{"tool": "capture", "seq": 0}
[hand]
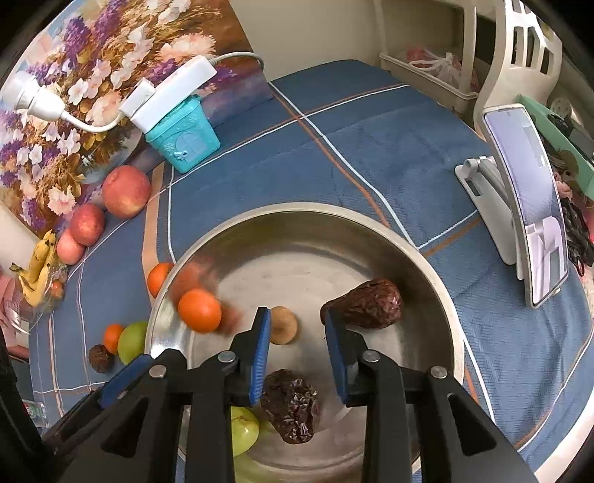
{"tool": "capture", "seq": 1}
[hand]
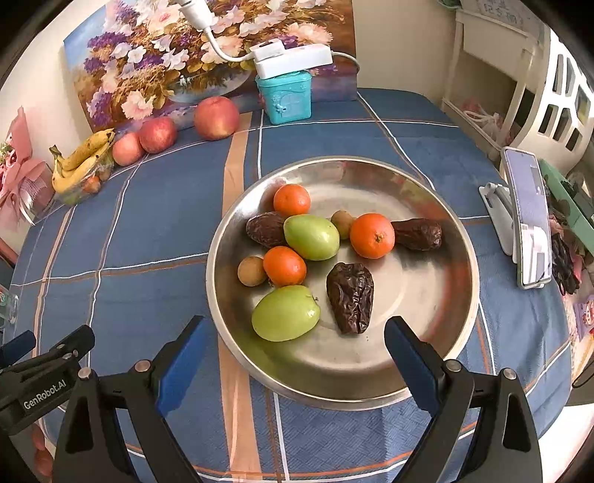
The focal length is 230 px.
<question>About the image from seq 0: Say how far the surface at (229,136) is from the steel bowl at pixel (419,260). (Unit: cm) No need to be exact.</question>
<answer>28 cm</answer>
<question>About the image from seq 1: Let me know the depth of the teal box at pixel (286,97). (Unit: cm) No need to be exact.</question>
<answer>29 cm</answer>
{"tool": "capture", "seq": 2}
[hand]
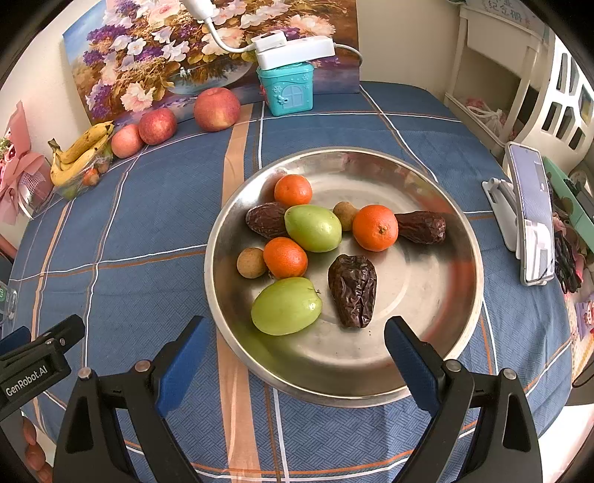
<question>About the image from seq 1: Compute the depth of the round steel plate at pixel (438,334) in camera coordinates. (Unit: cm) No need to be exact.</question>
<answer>15 cm</answer>
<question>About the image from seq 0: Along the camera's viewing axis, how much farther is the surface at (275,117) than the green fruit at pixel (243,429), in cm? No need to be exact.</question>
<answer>16 cm</answer>
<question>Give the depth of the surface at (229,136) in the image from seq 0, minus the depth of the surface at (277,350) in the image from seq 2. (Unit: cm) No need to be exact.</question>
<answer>12 cm</answer>
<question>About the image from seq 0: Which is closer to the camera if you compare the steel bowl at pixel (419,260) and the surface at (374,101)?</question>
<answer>the steel bowl at pixel (419,260)</answer>
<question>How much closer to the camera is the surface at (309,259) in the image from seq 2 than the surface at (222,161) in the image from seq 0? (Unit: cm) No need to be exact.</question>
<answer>5 cm</answer>
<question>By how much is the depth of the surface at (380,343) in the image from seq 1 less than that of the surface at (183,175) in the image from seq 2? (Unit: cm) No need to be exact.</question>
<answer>10 cm</answer>
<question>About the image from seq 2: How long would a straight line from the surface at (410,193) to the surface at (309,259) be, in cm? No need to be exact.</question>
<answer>13 cm</answer>
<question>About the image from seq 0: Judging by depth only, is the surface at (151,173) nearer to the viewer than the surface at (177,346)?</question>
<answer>nope</answer>
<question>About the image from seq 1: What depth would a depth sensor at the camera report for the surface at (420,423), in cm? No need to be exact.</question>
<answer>12 cm</answer>
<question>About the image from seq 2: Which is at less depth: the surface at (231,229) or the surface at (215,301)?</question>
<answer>the surface at (215,301)</answer>
